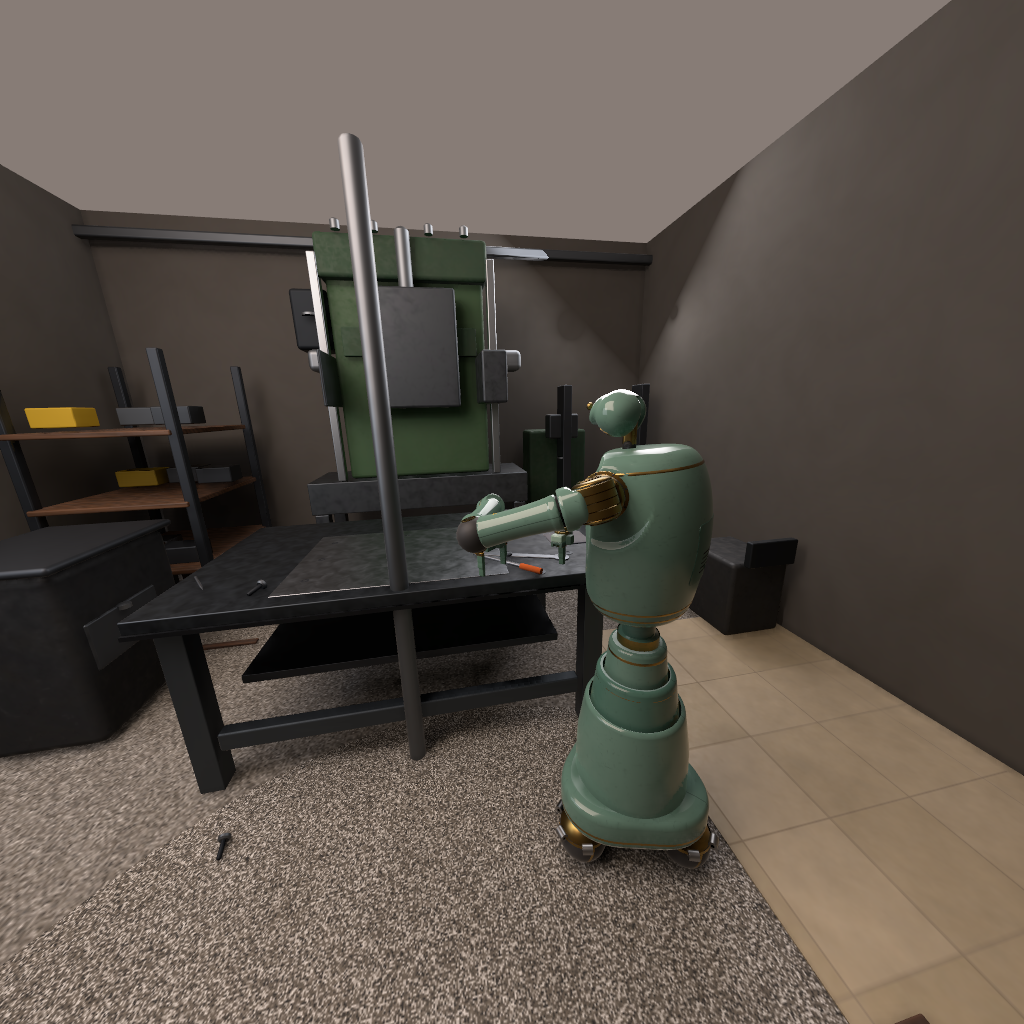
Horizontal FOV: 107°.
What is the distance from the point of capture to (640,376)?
4.02 metres

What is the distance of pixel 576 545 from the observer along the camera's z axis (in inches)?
73.06

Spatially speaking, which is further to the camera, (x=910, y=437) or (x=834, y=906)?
(x=910, y=437)

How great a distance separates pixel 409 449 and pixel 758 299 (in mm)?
2667

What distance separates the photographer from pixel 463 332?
2.84 metres

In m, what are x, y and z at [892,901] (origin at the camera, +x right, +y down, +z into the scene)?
(1.132, 1.159, 1.128)

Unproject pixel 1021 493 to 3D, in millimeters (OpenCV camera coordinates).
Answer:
(1939, -70, 1444)

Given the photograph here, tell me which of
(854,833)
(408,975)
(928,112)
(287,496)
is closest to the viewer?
(408,975)

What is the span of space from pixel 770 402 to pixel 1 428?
460.9cm

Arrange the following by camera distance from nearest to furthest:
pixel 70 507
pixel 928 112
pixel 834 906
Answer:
pixel 834 906, pixel 928 112, pixel 70 507

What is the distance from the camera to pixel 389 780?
154.8cm

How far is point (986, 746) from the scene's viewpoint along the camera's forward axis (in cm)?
159.2

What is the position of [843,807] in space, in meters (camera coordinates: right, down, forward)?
(1.217, 1.085, 1.393)

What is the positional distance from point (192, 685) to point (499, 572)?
3.935 feet

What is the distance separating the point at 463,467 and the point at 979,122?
300.3cm

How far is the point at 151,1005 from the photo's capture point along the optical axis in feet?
3.18

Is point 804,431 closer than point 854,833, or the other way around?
point 854,833

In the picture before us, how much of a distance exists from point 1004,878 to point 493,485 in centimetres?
290.4

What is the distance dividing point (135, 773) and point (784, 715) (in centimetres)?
290.7

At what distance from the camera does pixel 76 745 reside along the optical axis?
1723 millimetres

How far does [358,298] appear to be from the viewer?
1.17 m

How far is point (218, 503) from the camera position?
3574mm

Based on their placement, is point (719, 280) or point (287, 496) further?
point (287, 496)
